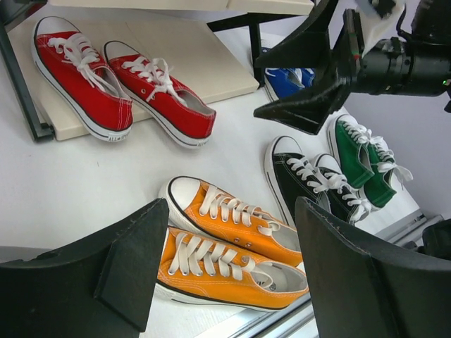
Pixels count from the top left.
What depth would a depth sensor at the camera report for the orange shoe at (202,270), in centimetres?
roughly 34.0 cm
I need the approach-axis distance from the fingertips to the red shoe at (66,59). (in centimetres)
roughly 30.1 cm
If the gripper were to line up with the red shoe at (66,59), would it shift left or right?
left
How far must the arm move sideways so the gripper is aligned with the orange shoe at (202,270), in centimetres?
3.4 cm to the left
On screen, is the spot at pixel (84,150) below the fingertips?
no
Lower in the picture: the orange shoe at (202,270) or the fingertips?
the orange shoe at (202,270)
